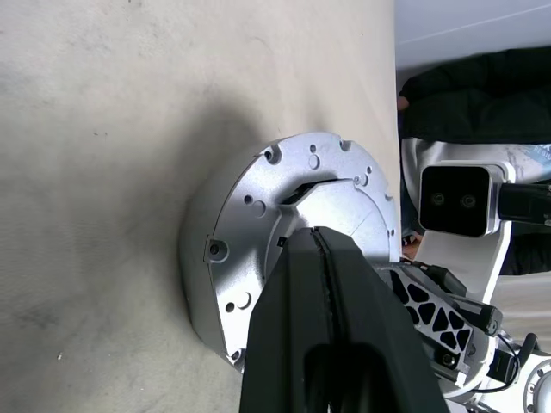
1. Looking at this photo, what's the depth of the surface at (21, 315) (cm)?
8.1 centimetres
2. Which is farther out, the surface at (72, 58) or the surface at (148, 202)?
the surface at (148, 202)
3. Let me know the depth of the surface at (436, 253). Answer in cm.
19.8 centimetres
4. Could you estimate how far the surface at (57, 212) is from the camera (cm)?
8.8 centimetres
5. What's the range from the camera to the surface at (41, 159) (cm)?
8.5 centimetres
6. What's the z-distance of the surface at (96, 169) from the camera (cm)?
9.8 centimetres
